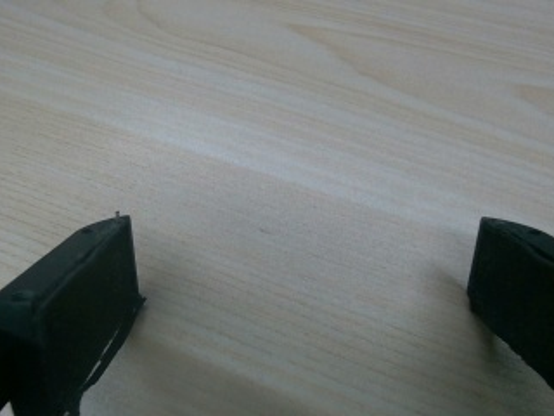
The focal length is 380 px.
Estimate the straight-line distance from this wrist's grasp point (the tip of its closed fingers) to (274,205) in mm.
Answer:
10

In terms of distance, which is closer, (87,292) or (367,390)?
(87,292)

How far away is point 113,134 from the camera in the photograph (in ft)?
0.410

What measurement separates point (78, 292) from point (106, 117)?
8.6cm

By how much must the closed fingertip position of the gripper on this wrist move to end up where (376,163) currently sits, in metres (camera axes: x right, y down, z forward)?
(0.026, -0.021, 0.008)

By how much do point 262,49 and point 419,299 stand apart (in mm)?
106

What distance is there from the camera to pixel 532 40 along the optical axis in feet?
0.489

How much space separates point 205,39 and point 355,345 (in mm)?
124

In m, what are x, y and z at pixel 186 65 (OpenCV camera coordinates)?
(-0.034, -0.054, 0.141)

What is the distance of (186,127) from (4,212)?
0.061 m

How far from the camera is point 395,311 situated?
0.325 ft

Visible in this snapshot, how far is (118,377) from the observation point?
0.090 meters

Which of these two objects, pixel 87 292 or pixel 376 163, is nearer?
pixel 87 292

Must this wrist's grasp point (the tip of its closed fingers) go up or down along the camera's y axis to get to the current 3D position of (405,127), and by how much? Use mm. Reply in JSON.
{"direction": "up", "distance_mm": 34}

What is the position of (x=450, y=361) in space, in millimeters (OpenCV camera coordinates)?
(43, 38, 94)

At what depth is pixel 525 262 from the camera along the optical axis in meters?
0.072

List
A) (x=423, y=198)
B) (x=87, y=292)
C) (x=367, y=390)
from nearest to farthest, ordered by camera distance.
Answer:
1. (x=87, y=292)
2. (x=367, y=390)
3. (x=423, y=198)

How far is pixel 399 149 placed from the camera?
123 millimetres

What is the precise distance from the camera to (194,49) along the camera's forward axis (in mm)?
145

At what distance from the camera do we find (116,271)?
7.3cm

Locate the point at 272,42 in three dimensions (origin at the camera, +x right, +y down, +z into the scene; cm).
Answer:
(-0.2, -6.5, 14.7)

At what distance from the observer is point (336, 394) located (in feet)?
0.294

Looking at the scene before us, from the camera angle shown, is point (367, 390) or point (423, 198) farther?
point (423, 198)

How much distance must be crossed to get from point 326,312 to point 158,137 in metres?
0.078

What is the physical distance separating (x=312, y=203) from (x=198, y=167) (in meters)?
0.038

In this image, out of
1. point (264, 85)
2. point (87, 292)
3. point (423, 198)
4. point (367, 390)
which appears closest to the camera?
point (87, 292)

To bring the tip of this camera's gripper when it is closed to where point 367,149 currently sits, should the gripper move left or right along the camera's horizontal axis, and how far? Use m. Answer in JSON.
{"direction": "right", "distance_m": 0.024}
